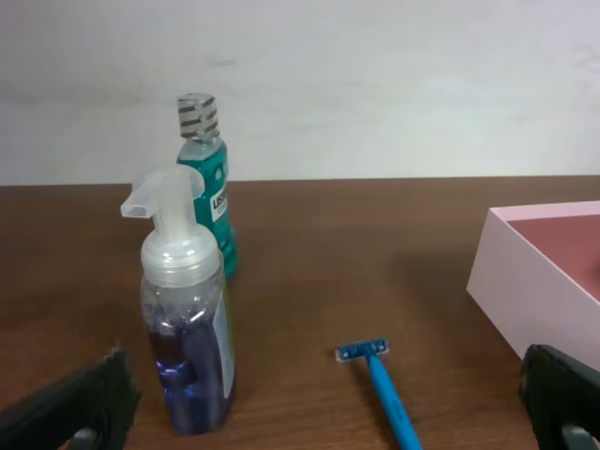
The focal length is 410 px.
Euclidean distance to the razor at [383, 390] from fingertips = 0.21 metres
Euclidean distance to the pump bottle at [189, 328] from fingertips = 0.15 metres
